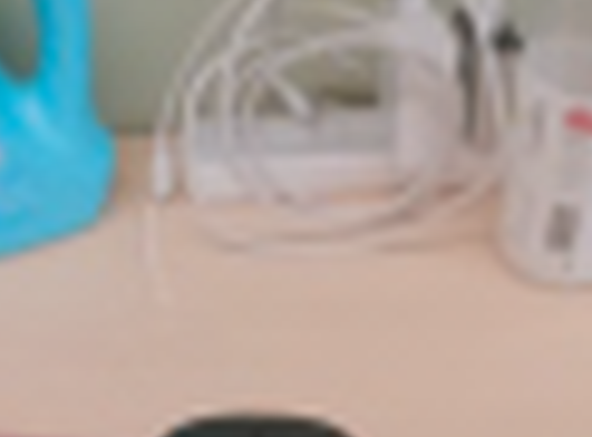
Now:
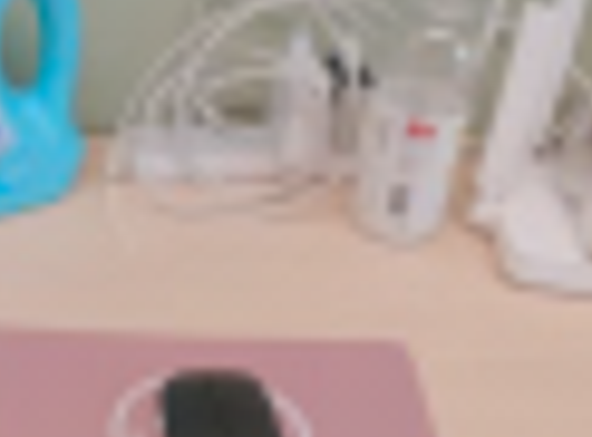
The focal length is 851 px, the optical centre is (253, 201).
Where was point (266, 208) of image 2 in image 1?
[373, 236]
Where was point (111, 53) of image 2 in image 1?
[157, 24]
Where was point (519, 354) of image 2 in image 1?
out of view
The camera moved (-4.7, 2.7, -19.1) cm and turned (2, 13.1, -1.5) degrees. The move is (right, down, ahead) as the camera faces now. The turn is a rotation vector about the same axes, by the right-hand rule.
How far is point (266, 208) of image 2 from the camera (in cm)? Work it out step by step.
In image 1: (373, 236)
Lens distortion: small
Without the rotation = (373, 236) rotated by (-2, -13.1, 1.5) degrees = (176, 266)
Parallax in x = 176 − 266 = -90 px
Pixels from centre = 176 − 253 = -77 px
Depth = (focal length × move right − pixels from centre × move ahead) / parallax = (851 × (-4.7) − (-77) × (-19.1)) / (-90) = (-3999.7 − 1470.7) / (-90) = -5470.4 / (-90) = 60.8 cm
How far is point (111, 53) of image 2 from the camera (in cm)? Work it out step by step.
In image 1: (157, 24)
Lens distortion: small
Without the rotation = (157, 24) rotated by (-2, -13.1, 1.5) degrees = (-43, 41)
Parallax in x = -43 − 111 = -154 px
Pixels from centre = -43 − 253 = -296 px
Depth = (focal length × move right − pixels from centre × move ahead) / parallax = (851 × (-4.7) − (-296) × (-19.1)) / (-154) = (-3999.7 − 5653.6) / (-154) = -9653.3 / (-154) = 62.7 cm
